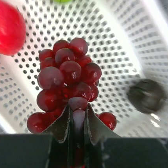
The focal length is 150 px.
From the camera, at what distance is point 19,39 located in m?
0.228

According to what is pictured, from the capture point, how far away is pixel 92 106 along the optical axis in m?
0.298

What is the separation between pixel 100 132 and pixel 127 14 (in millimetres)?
196

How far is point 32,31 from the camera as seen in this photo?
0.903 feet

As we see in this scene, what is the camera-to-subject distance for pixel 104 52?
0.285 m

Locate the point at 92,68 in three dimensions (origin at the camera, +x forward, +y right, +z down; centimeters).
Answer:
(16.0, 0.9, -1.6)

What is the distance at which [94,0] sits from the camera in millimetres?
264

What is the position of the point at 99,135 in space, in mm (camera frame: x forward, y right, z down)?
(76, 8, 25)

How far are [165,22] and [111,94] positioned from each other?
15.2cm

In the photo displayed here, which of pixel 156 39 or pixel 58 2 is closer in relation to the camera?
pixel 156 39

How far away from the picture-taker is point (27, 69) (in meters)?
0.284

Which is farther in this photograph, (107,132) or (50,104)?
(50,104)

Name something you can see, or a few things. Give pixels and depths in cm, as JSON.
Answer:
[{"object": "small dark ball", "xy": [147, 95], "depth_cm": 24.3}]

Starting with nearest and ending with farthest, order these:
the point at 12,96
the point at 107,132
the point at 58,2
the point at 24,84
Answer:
the point at 107,132
the point at 58,2
the point at 12,96
the point at 24,84

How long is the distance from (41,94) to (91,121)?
0.065 meters

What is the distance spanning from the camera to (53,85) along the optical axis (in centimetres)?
13.9

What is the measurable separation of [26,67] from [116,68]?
0.168 metres

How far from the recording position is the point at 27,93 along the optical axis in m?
0.284
